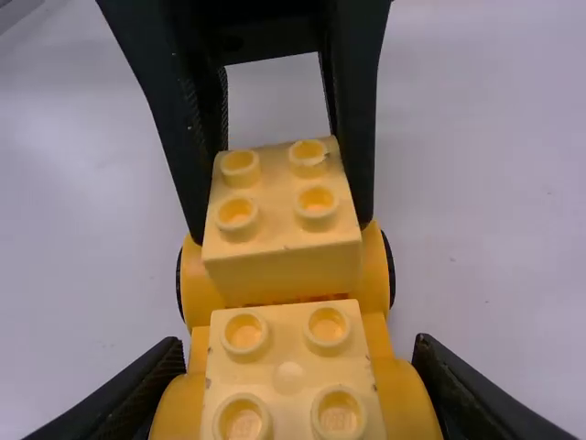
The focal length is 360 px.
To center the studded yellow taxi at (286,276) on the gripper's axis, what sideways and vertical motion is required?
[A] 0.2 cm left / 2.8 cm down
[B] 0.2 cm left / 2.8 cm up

B

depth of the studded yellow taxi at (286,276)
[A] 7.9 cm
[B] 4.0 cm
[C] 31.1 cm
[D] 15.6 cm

A

